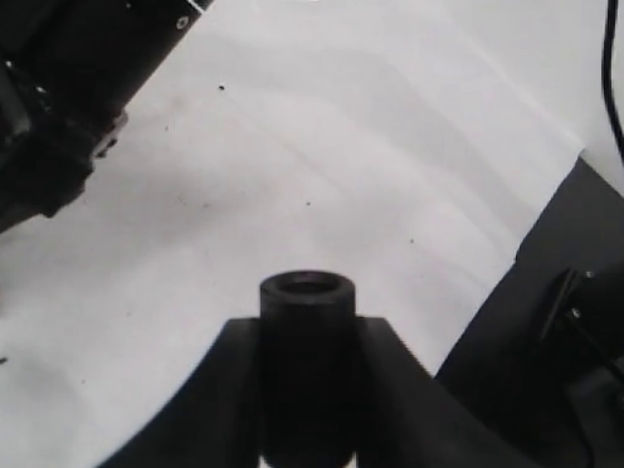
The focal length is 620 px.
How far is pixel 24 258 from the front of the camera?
10.53 inches

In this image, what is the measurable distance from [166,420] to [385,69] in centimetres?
55.8

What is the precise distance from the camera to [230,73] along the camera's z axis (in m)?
0.448

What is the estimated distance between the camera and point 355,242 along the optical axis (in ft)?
1.325

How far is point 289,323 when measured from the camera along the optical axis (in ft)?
0.343

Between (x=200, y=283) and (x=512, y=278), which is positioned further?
(x=512, y=278)

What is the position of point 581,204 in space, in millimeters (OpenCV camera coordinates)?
(283, -32, 663)

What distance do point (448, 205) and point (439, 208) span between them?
0.046 feet

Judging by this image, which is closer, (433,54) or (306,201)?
(306,201)

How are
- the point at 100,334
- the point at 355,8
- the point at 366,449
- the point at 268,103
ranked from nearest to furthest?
the point at 366,449, the point at 100,334, the point at 268,103, the point at 355,8

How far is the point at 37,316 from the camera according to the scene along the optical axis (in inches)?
10.06

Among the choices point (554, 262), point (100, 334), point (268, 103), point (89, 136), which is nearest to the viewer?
point (89, 136)

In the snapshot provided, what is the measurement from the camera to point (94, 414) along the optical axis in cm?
24.5

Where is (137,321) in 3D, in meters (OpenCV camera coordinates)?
(-0.078, 0.039, 0.280)

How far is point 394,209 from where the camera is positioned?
0.454 m

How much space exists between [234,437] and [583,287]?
472mm

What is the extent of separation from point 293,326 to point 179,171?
265mm

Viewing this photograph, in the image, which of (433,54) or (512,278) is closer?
(512,278)

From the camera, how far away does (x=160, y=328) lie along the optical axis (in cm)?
28.4

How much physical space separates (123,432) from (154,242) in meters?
0.098

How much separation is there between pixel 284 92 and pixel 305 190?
10.5 centimetres

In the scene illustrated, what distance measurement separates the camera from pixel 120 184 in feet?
1.060

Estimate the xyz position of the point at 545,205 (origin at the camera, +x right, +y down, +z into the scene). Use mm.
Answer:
(225, -28, 607)
